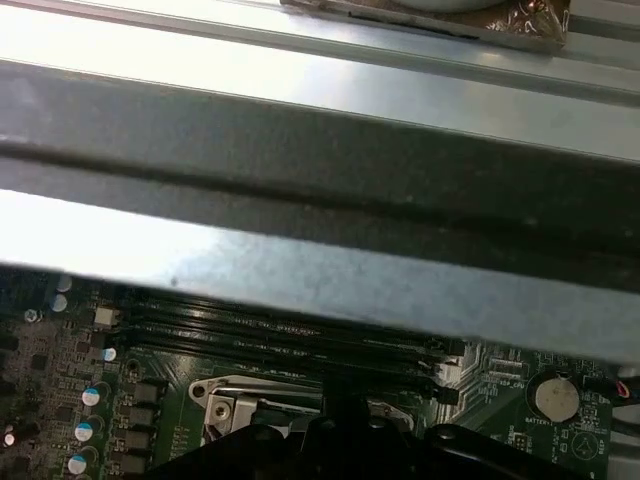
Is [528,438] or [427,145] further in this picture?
[528,438]

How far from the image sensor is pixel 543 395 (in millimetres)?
176

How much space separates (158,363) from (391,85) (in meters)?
0.187

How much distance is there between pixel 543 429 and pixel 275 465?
0.145 meters

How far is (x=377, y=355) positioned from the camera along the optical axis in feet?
0.592

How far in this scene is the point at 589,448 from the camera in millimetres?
180

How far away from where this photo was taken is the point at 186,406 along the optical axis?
0.586 ft

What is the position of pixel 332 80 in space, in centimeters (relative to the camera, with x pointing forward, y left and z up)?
(22.0, -0.8, 9.1)

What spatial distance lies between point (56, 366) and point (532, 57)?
0.293 meters

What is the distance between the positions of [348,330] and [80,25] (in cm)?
22.2

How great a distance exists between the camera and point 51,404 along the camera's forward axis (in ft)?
0.584

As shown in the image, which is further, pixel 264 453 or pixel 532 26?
pixel 532 26

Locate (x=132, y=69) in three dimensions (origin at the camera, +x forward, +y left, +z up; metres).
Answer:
(0.218, 0.103, 0.097)

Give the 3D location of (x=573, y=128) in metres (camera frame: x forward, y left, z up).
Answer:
(0.218, -0.142, 0.064)

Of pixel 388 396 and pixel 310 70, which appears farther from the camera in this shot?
pixel 310 70

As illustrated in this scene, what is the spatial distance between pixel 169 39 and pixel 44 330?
0.165 metres

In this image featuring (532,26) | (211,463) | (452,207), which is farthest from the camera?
(532,26)

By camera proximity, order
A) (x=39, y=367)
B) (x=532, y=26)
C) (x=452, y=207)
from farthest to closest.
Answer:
(x=532, y=26) → (x=39, y=367) → (x=452, y=207)

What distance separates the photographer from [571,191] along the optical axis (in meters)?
0.036

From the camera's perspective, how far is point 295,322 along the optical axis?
0.595ft

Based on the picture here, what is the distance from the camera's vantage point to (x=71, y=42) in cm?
21.9

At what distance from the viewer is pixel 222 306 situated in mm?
182

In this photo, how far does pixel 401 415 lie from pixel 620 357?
0.158 m
